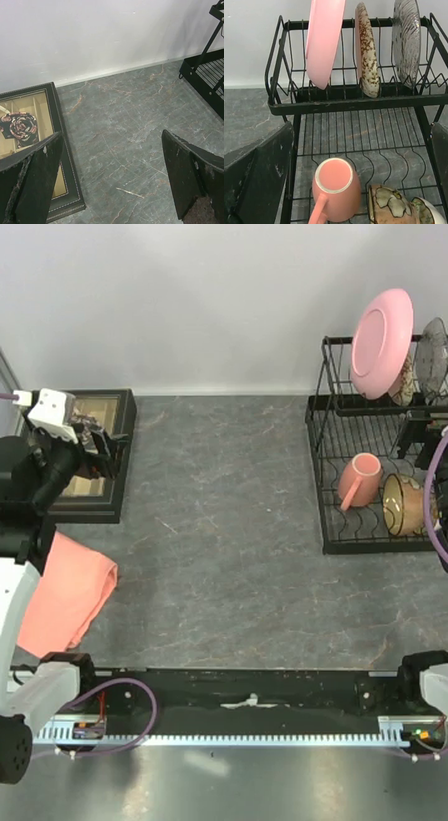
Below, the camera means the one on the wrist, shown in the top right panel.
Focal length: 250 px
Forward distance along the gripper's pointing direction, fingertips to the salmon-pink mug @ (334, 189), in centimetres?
Approx. 4.8 centimetres

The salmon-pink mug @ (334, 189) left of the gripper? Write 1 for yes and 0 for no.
1

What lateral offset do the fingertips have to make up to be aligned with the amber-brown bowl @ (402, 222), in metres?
Right: 0.051 metres

